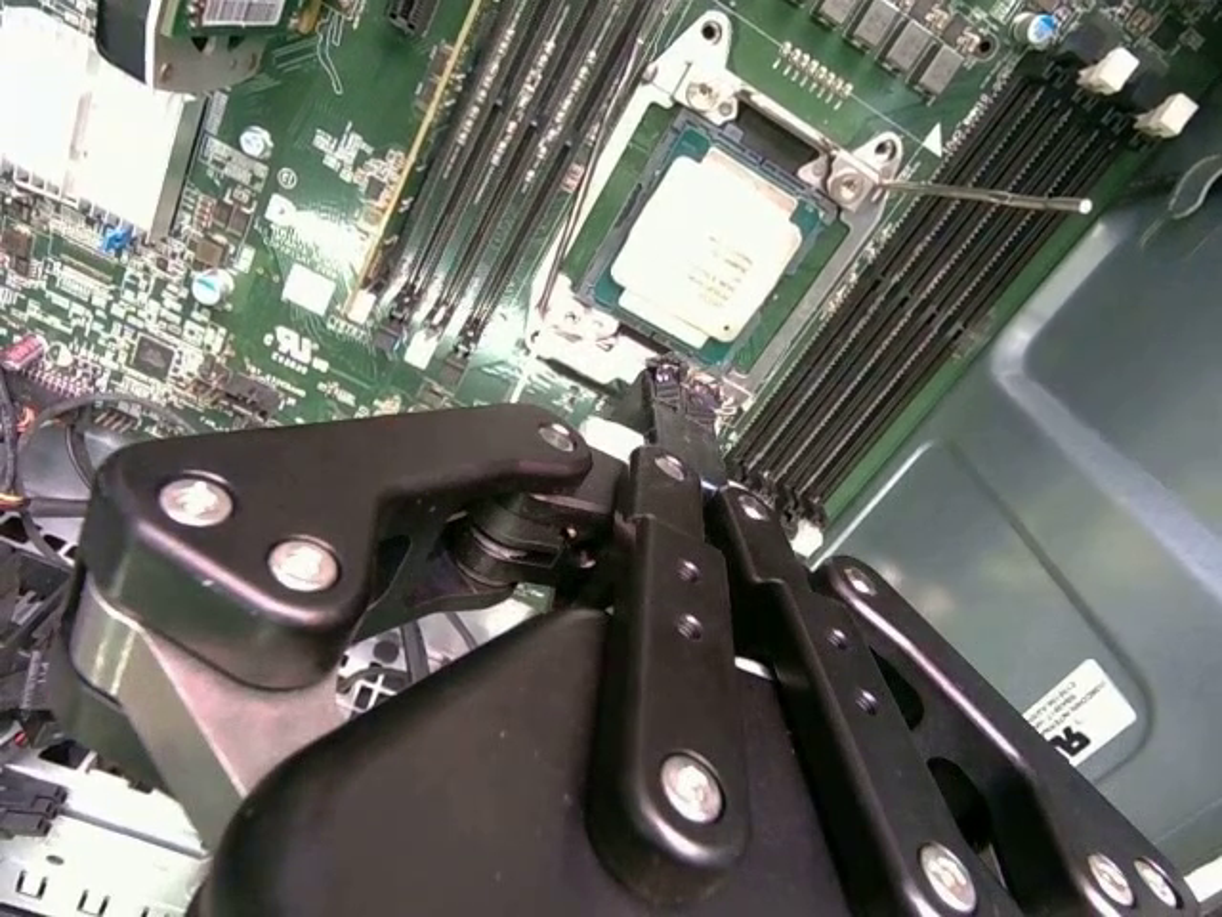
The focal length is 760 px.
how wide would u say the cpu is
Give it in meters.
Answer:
~0.042 m.
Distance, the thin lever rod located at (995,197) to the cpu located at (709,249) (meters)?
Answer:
~0.073 m.
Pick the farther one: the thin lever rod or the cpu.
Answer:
The cpu.
